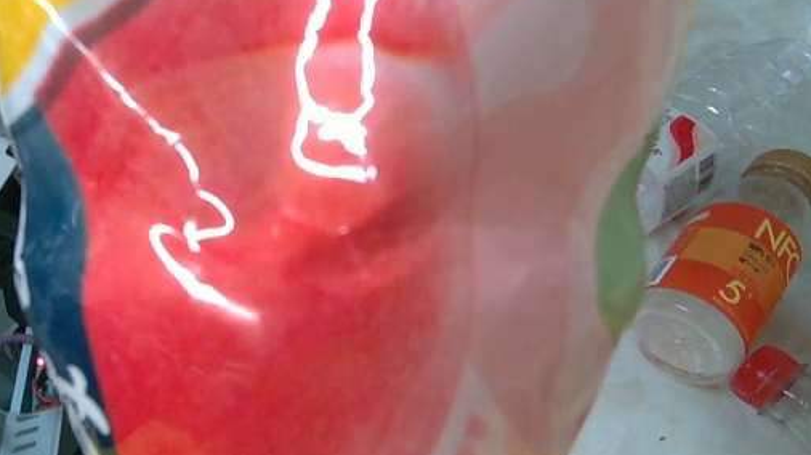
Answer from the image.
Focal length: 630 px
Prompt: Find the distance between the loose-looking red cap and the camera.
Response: 290mm

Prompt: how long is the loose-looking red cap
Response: 30mm

